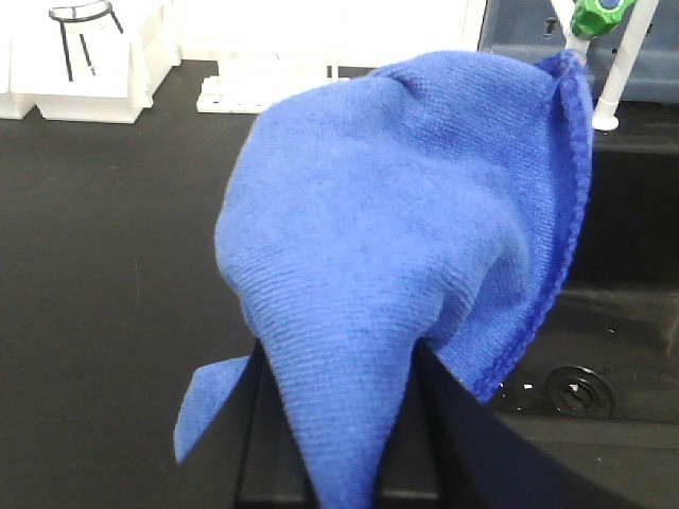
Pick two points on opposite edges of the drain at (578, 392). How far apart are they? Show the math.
Real size ~ 8.8 cm
Edge pixels: (546, 392), (611, 392)
Apparent size = 611 - 546 = 65 px
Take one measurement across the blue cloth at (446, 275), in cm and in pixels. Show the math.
Real size ~ 8.9 cm
Edge pixels: (362, 78), (495, 391)
Apparent size = sqrt((495 - 362)**2 + (391 - 78)**2) = 340 px
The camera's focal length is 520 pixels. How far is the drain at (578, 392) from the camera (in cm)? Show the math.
Distance = focal length * real size / apparent size = 520 * 8.8 / 65 = 70.4 cm
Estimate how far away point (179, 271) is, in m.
0.52
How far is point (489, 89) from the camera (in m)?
0.13
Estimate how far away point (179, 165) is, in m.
0.65
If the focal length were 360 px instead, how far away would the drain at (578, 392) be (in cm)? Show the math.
Distance = focal length * real size / apparent size = 360 * 8.8 / 65 = 48.7 cm
